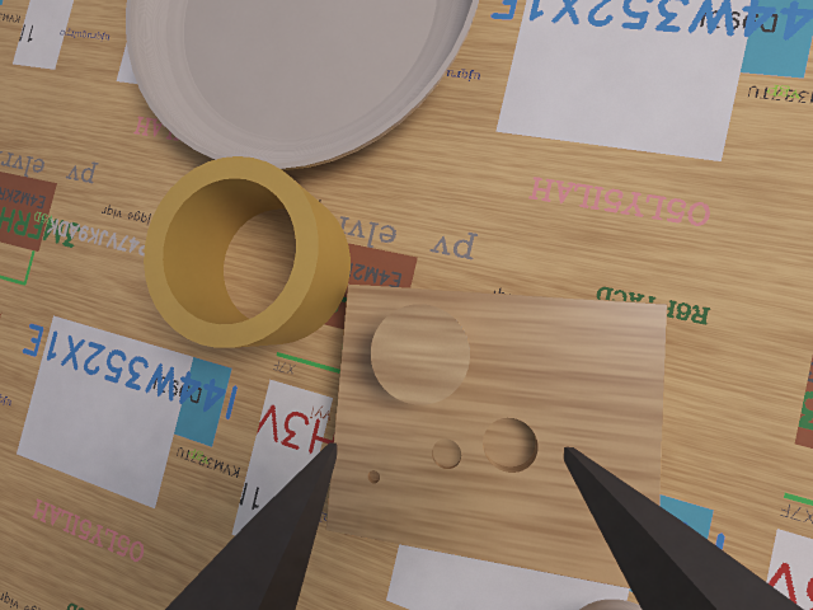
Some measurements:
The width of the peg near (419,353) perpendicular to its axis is 1.9 inches.
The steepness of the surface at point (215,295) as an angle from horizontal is 90°.
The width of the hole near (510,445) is 1.1 inches.
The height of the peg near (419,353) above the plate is 0.9 inches.
